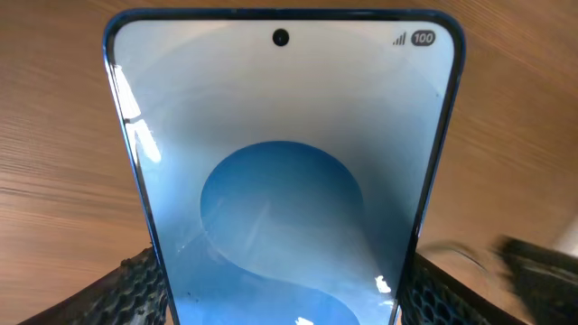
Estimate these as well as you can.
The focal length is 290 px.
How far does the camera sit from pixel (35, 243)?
roughly 26 cm
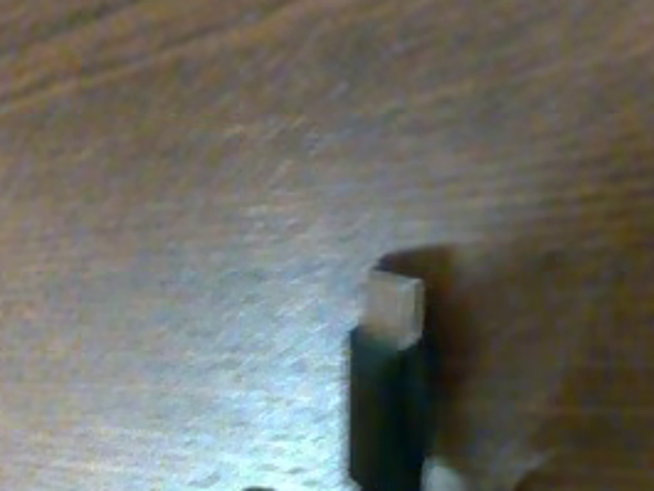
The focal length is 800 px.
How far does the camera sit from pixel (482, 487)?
roughly 10 cm
